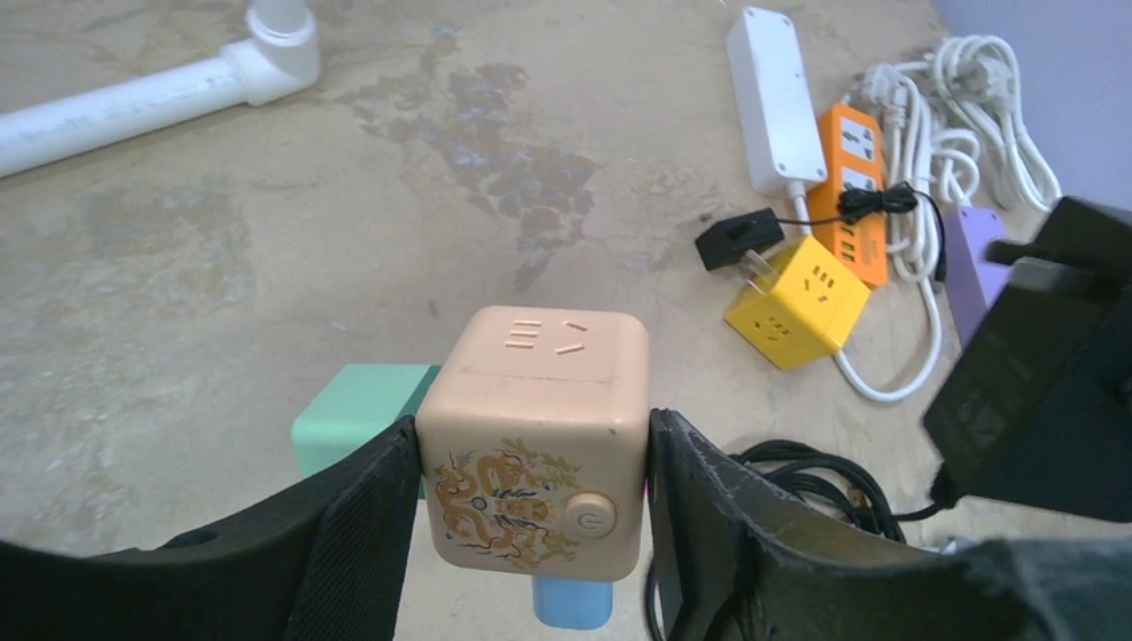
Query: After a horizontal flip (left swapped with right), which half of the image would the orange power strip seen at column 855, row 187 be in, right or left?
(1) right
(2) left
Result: (2) left
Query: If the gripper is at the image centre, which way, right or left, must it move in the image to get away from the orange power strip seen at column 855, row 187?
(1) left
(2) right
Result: (1) left
